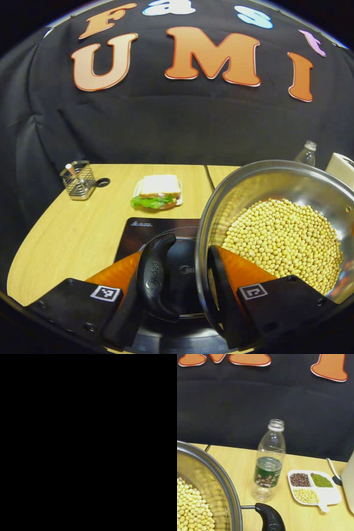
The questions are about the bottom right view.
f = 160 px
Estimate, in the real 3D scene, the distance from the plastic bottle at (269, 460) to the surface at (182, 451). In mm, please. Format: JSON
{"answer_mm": 181}
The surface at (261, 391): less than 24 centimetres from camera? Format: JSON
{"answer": false}
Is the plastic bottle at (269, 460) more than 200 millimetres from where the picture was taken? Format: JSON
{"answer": true}
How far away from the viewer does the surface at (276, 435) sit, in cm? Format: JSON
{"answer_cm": 30.9}
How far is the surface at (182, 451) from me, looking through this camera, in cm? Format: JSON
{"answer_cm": 18.6}
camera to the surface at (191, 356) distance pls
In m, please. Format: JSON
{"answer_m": 0.487}
